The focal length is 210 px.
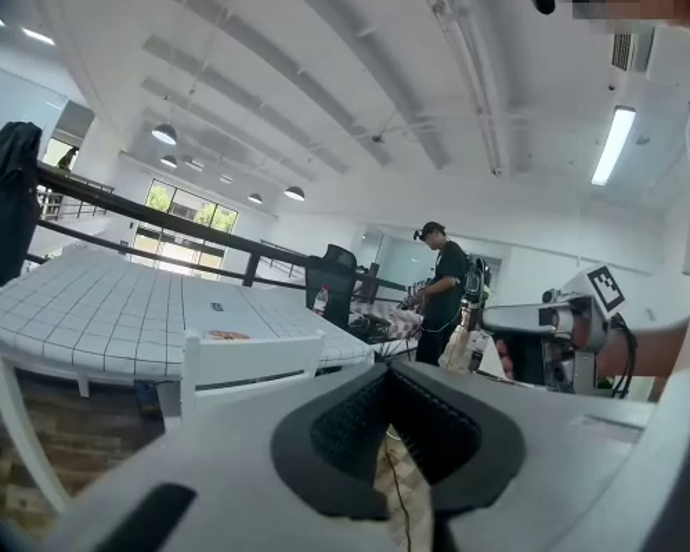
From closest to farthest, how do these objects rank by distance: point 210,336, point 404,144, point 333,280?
point 210,336 < point 333,280 < point 404,144

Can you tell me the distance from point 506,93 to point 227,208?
7.115 meters

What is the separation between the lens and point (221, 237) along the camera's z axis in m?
1.136

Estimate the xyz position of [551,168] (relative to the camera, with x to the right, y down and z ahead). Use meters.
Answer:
(3.135, -1.679, 2.033)

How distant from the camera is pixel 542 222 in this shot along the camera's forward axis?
2.235 m

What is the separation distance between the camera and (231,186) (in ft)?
19.085

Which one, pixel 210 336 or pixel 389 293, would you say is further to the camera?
pixel 389 293

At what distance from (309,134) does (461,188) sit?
11.385 feet

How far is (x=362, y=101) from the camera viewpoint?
2804mm

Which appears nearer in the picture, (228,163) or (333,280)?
(333,280)

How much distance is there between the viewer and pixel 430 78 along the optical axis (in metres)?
1.897

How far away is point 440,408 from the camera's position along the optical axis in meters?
0.068

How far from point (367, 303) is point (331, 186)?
4359 millimetres

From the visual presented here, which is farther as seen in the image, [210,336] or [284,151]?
[284,151]

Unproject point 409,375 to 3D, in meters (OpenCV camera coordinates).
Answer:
(0.030, 0.048, 0.092)

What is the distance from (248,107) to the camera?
337.4cm

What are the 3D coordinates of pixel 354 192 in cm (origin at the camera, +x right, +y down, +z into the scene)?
(20.1, -202.9, 487.8)

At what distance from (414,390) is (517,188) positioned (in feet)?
13.282

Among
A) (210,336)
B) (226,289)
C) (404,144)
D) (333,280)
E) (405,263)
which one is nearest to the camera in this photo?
(210,336)

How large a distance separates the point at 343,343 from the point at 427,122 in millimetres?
3362

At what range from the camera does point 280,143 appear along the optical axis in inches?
177.98

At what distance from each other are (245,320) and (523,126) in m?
3.526

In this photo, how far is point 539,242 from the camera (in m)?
2.228
